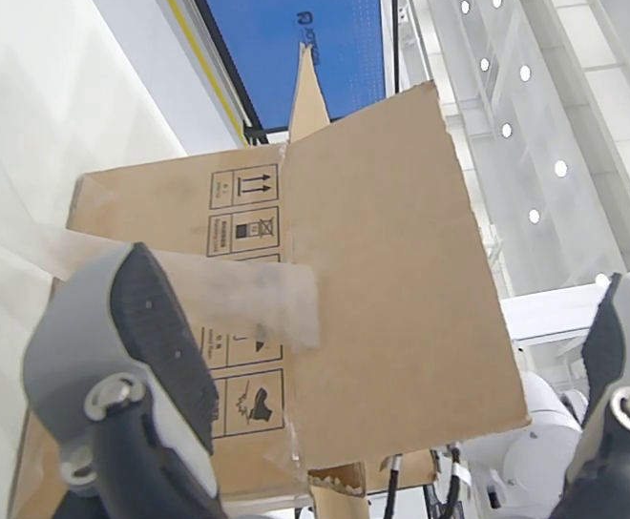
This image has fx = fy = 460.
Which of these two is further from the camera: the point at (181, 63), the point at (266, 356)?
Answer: the point at (181, 63)
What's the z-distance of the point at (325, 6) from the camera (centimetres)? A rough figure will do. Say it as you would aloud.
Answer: two hundred fifty-one centimetres
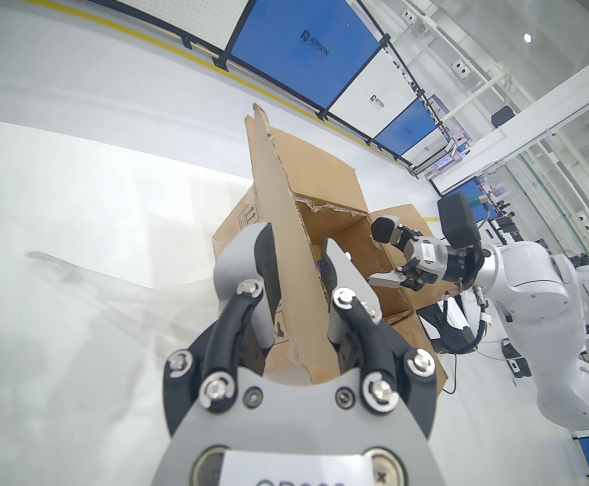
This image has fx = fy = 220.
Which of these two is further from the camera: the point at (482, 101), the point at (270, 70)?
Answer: the point at (482, 101)
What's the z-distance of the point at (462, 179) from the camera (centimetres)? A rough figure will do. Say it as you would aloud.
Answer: four hundred eighty-three centimetres
